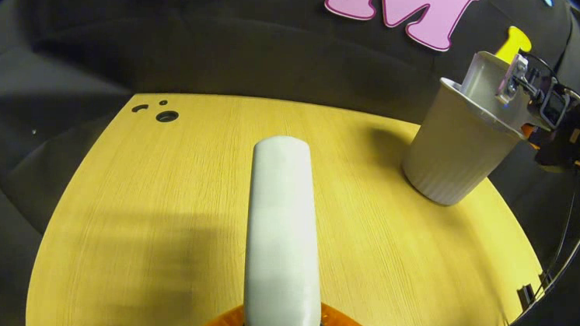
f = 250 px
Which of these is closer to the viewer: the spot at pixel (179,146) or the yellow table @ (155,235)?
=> The yellow table @ (155,235)
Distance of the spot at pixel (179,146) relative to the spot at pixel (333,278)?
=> 0.364 m
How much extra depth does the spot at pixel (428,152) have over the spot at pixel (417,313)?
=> 0.184 m
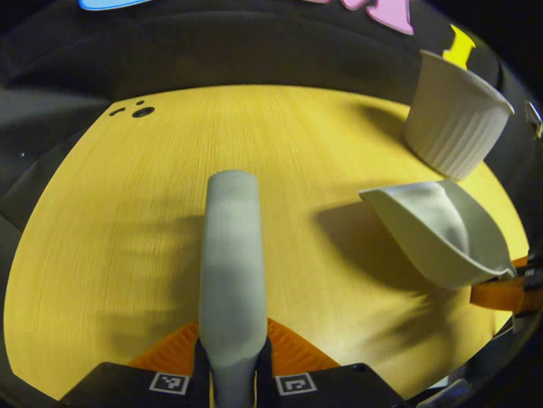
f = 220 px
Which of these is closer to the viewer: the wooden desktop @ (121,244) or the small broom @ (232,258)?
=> The small broom
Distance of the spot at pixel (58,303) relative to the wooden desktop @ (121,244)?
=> 0.115 m
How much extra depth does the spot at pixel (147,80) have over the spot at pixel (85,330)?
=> 0.274 m
